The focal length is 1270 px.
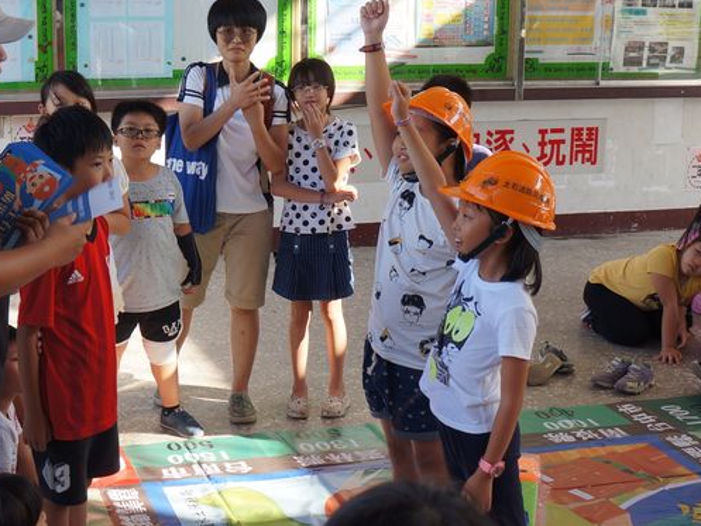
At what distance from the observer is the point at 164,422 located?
4.63m

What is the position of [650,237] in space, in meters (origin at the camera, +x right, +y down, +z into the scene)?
(1.87, -0.15, 8.18)

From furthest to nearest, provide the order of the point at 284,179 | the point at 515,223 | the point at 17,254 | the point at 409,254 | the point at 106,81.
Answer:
the point at 106,81, the point at 284,179, the point at 409,254, the point at 515,223, the point at 17,254

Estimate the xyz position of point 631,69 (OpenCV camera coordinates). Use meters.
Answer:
(1.73, -1.19, 8.14)

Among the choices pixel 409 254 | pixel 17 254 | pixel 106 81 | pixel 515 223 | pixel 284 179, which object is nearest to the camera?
pixel 17 254

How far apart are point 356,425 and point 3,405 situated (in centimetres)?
184

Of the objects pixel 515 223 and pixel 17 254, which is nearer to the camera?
pixel 17 254

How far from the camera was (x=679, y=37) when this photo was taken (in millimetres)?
8218

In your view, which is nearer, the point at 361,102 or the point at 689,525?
the point at 689,525

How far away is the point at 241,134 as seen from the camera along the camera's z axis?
15.5 feet

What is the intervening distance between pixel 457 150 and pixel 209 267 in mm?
1608

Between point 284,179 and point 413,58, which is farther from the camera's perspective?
point 413,58

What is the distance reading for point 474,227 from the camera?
2.94 m

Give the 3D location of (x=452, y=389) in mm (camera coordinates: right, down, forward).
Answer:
(243, 307, 3087)

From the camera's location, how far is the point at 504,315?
2925 millimetres

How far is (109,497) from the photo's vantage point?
13.1ft

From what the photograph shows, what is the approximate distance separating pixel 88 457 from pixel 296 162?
1.84m

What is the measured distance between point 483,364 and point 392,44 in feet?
15.5

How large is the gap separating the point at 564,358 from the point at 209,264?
5.25ft

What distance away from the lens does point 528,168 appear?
9.57ft

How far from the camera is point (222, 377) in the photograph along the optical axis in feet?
17.3

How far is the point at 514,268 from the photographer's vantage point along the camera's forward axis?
9.72ft

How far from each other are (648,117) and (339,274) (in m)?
4.10
